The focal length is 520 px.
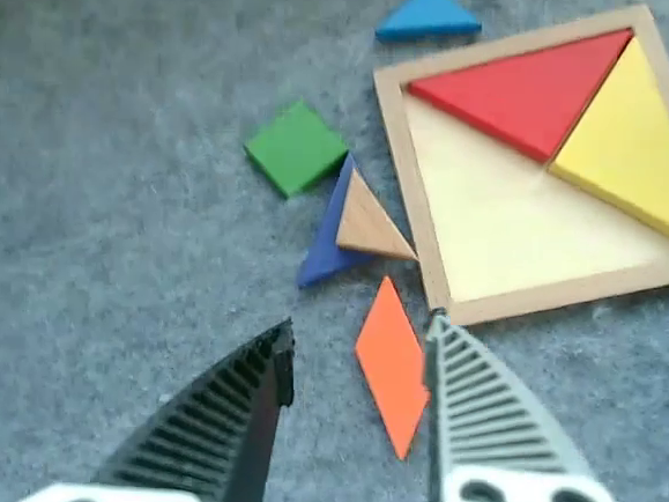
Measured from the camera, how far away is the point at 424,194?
223 millimetres

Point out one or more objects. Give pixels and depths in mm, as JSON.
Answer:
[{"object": "orange parallelogram", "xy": [393, 366], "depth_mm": 211}, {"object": "green square", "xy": [296, 148], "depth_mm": 233}, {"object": "dark blue triangle", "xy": [324, 246], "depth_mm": 223}, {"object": "tan triangle", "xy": [366, 226], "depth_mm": 214}]

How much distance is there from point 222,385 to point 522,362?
15.0cm

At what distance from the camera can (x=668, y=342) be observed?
21.0 centimetres

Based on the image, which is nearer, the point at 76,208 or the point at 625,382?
the point at 625,382

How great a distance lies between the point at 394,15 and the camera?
24.3 cm

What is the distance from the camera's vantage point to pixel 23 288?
245 mm

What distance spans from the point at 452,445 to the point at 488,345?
0.463ft

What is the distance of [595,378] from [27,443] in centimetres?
24.6

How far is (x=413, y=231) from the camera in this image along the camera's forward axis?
0.724 ft

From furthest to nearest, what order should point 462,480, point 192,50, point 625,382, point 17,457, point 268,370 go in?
1. point 192,50
2. point 17,457
3. point 625,382
4. point 268,370
5. point 462,480

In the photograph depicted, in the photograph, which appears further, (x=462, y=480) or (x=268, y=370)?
(x=268, y=370)

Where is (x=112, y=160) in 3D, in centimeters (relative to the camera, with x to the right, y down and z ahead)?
(-10.8, -4.4, 25.3)

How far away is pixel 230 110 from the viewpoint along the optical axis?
251 millimetres

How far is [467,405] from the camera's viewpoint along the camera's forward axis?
9.3 cm

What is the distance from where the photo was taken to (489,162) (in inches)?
9.02

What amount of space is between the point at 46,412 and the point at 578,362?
0.756ft

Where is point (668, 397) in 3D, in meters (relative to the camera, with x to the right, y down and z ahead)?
(0.130, 0.057, 0.206)
